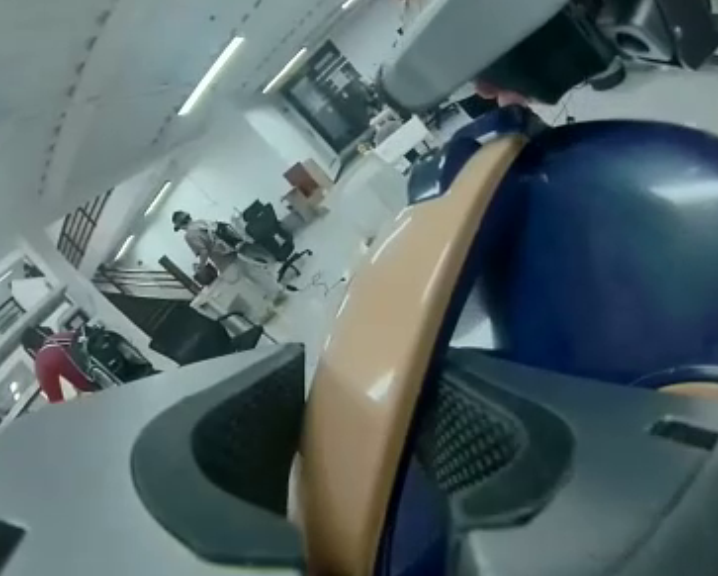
Of the surface at (360, 38) and the surface at (359, 185), which has the smaller depth? Return JSON.
Answer: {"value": "surface at (359, 185)"}
Please determine how far apart the surface at (135, 82) and the surface at (343, 24) are. Use centimeters. Return JSON.
Answer: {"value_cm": 385}
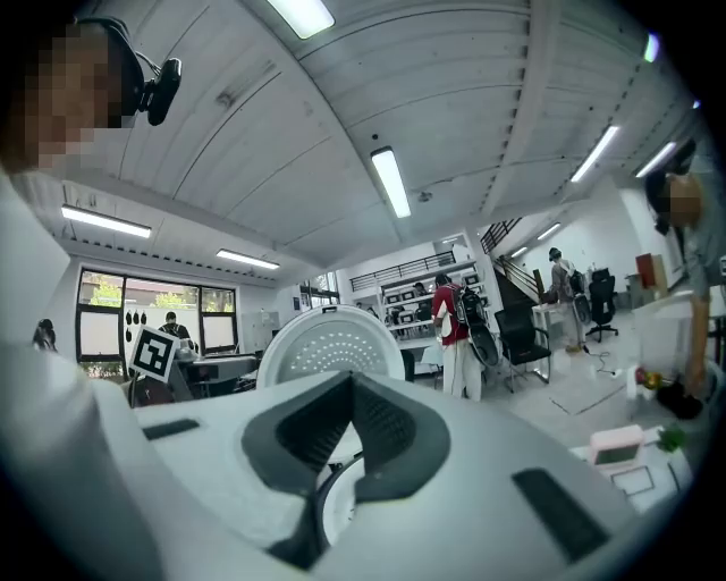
Of the surface at (435, 204) and the surface at (208, 286), which has the smaller depth? Return JSON.
Answer: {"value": "surface at (435, 204)"}
Please determine how far apart the surface at (202, 319) and the surface at (481, 397) are. Use centimeters. Return JSON.
Answer: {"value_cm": 527}
